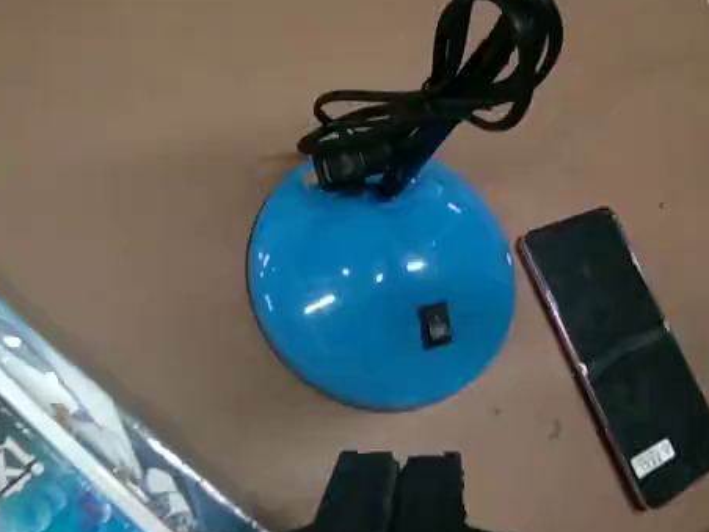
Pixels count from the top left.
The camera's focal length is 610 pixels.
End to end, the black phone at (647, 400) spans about 6.6 inches.
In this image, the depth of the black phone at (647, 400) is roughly 13.6 inches.
